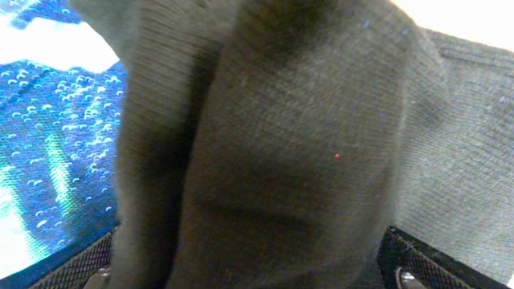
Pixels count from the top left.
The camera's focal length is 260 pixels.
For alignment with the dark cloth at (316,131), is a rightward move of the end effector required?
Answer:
Yes.
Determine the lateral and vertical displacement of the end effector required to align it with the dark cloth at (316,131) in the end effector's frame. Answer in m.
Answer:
Right 0.019 m and up 0.040 m.
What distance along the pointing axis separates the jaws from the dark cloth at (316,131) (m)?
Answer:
~0.005 m.
